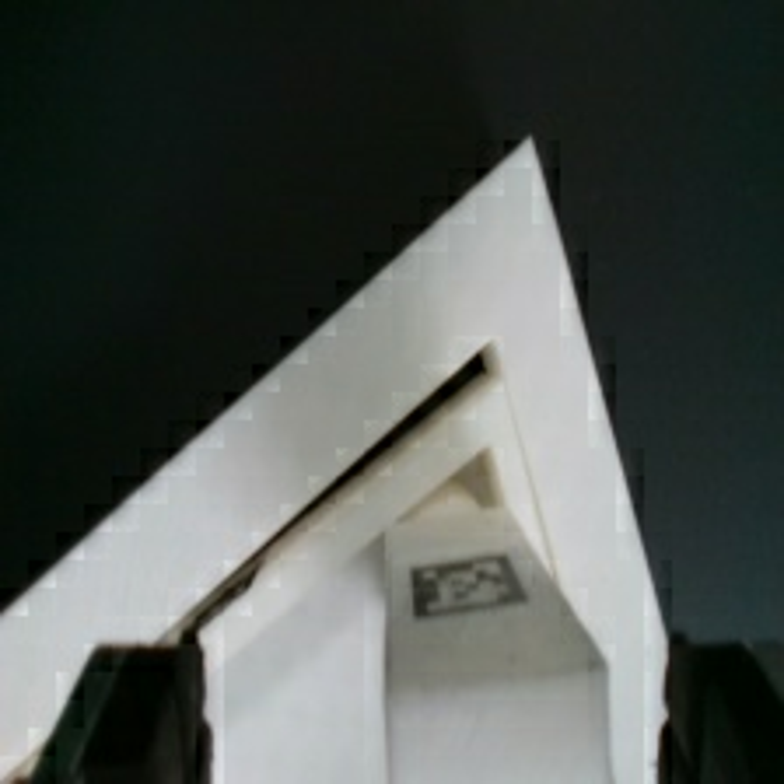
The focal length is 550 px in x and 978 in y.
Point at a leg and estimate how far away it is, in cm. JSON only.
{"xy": [467, 586], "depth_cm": 11.1}
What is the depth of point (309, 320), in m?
0.160
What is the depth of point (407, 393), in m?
0.134
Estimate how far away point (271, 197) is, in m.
0.159
